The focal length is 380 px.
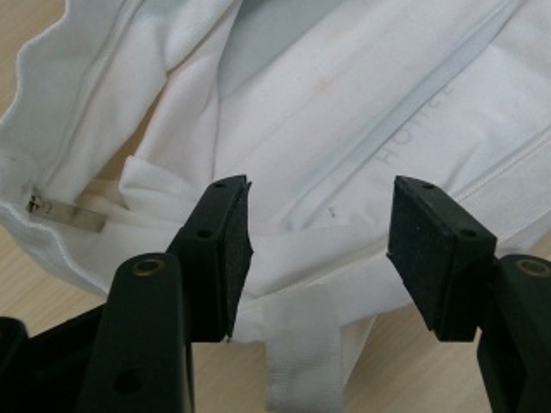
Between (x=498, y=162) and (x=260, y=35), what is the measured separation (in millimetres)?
149

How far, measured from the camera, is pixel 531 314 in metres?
0.059

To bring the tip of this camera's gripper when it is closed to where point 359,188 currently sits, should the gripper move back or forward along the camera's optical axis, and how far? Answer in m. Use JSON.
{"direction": "forward", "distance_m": 0.048}

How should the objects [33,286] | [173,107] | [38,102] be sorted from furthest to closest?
[33,286] > [173,107] > [38,102]

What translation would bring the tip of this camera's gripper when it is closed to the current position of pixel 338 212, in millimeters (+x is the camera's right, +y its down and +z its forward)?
(10, 1, 46)

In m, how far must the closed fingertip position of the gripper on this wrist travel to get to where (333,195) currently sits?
0.054

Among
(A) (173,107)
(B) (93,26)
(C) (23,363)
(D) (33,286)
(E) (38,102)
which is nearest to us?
(C) (23,363)

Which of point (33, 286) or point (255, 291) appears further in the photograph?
point (33, 286)

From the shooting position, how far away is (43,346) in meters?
0.069

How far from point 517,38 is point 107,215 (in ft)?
0.672

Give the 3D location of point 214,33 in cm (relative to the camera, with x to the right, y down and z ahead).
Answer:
(-3.0, -8.7, 18.9)

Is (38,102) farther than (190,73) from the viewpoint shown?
No

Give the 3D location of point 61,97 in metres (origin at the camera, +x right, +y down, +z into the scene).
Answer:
(-0.078, -0.040, 0.140)

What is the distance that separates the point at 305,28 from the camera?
8.53 inches

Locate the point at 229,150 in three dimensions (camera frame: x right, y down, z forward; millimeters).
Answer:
(-25, -31, 207)

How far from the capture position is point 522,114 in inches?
6.38

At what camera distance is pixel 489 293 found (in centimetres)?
7.4

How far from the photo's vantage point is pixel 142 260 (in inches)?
3.08

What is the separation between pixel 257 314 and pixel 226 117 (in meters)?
0.120

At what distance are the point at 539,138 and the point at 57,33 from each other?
0.193 meters

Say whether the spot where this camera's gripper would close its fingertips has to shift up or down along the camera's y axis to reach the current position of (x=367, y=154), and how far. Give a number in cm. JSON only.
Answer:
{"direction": "up", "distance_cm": 2.6}

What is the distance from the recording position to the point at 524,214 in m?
0.132

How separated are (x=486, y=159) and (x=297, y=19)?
134 millimetres

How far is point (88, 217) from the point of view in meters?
0.161

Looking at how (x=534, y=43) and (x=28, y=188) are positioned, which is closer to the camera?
(x=28, y=188)

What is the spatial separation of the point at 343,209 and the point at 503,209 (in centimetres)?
6.2

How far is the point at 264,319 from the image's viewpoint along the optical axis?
12.8cm
